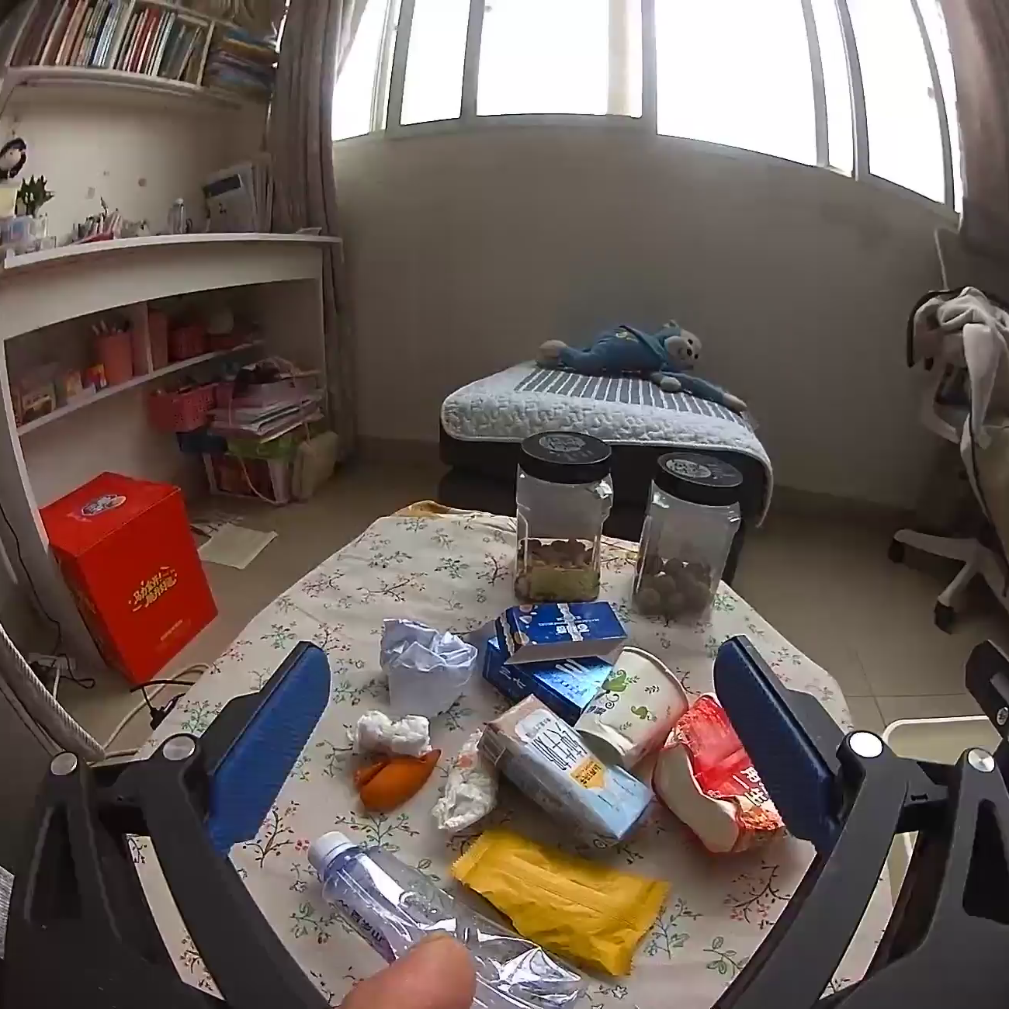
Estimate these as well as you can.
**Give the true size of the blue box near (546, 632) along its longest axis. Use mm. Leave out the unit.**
107

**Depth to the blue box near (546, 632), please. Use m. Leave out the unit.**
0.385

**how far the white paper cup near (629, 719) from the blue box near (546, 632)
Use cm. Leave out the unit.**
10.4

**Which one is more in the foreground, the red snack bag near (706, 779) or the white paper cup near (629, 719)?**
red snack bag

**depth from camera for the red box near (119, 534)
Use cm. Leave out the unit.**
56.2

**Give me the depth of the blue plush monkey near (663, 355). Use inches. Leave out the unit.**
38.7

